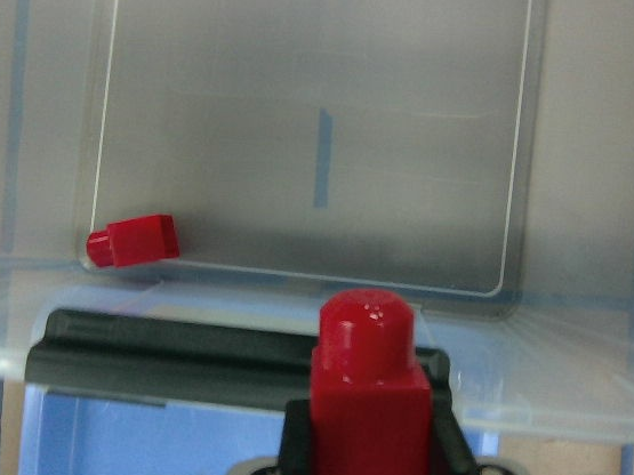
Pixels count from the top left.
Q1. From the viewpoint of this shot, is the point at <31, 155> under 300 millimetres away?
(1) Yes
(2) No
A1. 2

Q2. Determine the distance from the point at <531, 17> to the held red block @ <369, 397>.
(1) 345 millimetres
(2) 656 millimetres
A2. 1

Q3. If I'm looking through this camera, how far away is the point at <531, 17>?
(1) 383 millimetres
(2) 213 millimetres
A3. 1

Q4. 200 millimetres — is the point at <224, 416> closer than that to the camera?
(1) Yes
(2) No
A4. 2

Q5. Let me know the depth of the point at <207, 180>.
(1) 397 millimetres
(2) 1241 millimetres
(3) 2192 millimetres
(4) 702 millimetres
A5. 1

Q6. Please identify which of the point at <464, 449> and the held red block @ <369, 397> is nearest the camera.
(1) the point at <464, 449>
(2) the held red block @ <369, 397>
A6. 1

